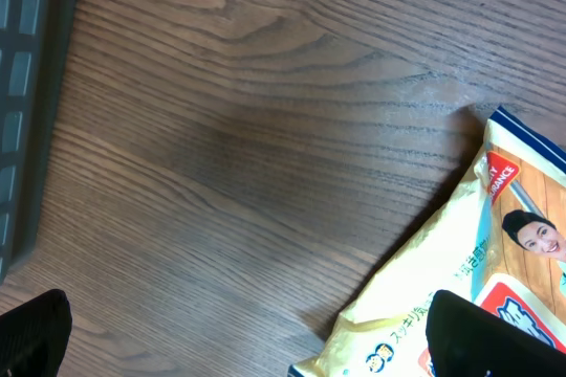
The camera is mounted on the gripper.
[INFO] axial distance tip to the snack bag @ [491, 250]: 7.8 centimeters.
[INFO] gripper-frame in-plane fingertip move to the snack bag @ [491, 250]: 13.5 centimeters to the right and 3.7 centimeters down.
